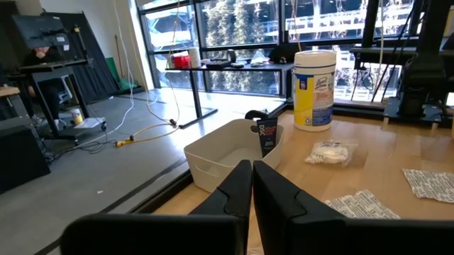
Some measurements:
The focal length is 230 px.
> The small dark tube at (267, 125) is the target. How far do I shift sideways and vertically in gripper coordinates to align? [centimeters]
Right by 6.9 cm / down by 10.2 cm
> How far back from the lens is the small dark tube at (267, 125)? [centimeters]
48.9 cm
